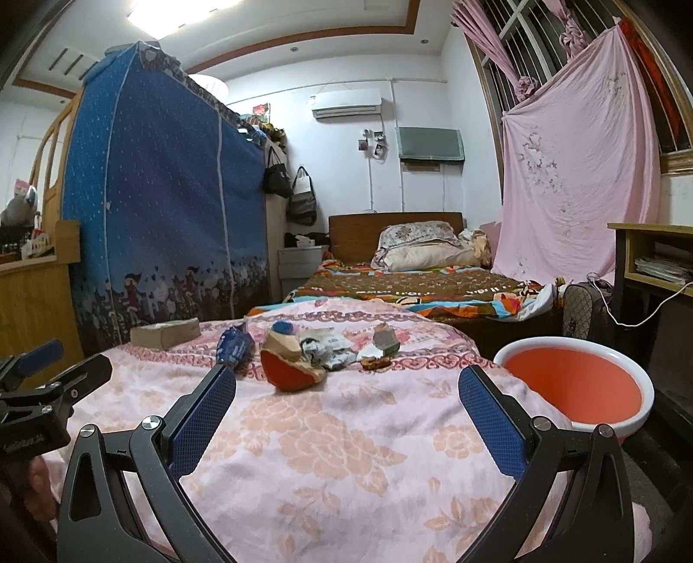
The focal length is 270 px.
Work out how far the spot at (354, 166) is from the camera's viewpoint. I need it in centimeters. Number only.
265.6
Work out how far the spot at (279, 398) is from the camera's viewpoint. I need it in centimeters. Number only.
19.8
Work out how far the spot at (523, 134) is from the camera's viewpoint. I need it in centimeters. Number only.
125.6
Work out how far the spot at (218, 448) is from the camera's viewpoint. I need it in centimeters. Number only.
13.6
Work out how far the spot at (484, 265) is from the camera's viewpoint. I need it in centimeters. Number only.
205.6
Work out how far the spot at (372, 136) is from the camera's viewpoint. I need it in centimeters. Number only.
257.1
